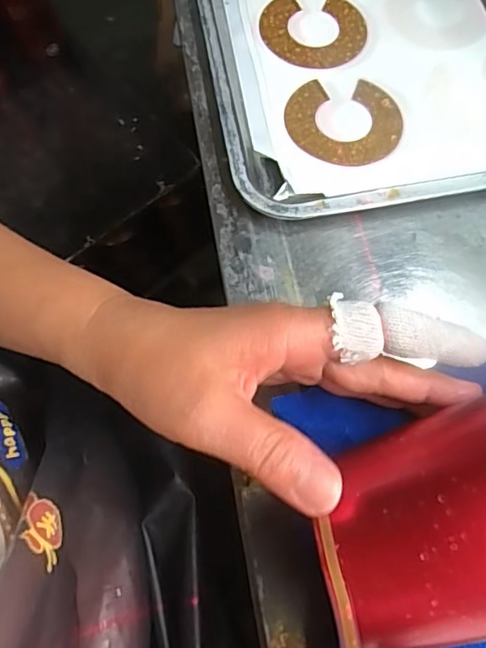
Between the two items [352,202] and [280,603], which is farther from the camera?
[352,202]

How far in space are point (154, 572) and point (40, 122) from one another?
0.75 m

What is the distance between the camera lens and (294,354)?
0.23 m

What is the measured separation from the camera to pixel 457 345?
22.5cm

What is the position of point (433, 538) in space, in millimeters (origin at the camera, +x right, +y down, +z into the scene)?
(66, 72, 198)

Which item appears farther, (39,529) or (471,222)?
(471,222)

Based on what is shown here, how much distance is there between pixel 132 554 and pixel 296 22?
0.39 m

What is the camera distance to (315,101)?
15.38 inches

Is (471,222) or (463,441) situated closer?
(463,441)

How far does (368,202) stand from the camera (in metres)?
0.34

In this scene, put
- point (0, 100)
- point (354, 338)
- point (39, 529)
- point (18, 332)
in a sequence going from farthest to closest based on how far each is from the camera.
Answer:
point (0, 100) → point (18, 332) → point (39, 529) → point (354, 338)

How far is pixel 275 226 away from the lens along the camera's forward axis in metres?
0.36

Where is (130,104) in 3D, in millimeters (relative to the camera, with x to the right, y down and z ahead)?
(-170, -340, 839)

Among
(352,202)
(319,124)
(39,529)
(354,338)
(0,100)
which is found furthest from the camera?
(0,100)

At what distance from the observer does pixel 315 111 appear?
0.39m

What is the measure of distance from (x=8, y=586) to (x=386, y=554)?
0.442 feet

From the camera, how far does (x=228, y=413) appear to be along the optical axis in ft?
0.69

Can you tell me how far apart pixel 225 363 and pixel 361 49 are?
0.31 meters

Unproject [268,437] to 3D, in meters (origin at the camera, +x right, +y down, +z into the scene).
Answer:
(0.010, 0.040, 0.210)

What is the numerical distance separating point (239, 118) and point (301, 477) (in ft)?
0.85

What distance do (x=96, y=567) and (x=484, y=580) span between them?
193 millimetres

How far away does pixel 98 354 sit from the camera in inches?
9.35

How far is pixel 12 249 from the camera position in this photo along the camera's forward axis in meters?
0.28
